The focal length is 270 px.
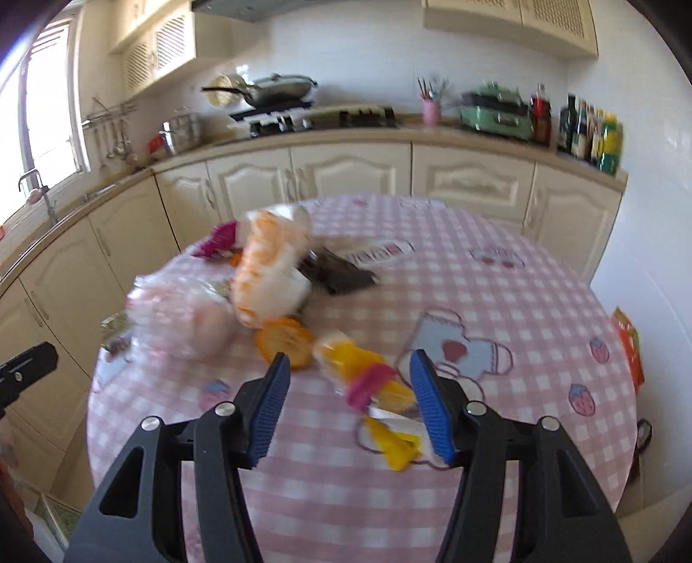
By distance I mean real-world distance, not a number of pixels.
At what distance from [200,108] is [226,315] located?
1784 millimetres

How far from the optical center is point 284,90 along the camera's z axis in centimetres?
85.7

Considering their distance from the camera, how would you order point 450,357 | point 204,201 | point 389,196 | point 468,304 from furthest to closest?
1. point 204,201
2. point 389,196
3. point 468,304
4. point 450,357

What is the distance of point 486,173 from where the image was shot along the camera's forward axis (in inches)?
26.61

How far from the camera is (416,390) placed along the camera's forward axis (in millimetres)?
105

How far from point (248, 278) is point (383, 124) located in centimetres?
94.8

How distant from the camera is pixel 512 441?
0.202 feet

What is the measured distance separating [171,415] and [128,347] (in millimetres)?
109

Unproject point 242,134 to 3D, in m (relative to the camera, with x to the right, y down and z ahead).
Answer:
(-0.629, -0.930, 1.302)

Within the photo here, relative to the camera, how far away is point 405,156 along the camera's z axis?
0.722m

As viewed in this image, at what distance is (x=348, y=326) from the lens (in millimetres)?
210

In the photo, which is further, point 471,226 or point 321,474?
point 471,226

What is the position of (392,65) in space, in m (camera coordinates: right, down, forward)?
(0.207, -1.062, 0.913)

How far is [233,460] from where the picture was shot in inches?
2.35

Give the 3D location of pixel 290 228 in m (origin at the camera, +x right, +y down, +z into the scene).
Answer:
(-0.052, -0.055, 0.230)

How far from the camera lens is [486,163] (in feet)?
2.154

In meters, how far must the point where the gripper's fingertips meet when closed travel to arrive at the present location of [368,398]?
0.026

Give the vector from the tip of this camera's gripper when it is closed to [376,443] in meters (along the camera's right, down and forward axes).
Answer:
(0.015, 0.052, 0.007)

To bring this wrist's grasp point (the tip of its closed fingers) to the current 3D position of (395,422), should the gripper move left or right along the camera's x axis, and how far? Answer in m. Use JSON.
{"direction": "right", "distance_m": 0.025}

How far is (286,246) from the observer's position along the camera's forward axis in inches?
8.53

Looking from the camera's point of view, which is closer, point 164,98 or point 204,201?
point 204,201

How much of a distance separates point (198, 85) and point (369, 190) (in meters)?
1.457

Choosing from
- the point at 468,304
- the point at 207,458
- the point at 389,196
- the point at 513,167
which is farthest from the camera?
the point at 513,167

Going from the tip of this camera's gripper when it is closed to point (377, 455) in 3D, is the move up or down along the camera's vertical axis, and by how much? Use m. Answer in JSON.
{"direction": "down", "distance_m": 0.057}

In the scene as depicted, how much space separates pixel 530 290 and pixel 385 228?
0.192 meters

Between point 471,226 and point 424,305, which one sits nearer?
point 424,305

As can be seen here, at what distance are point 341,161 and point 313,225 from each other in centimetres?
53.8
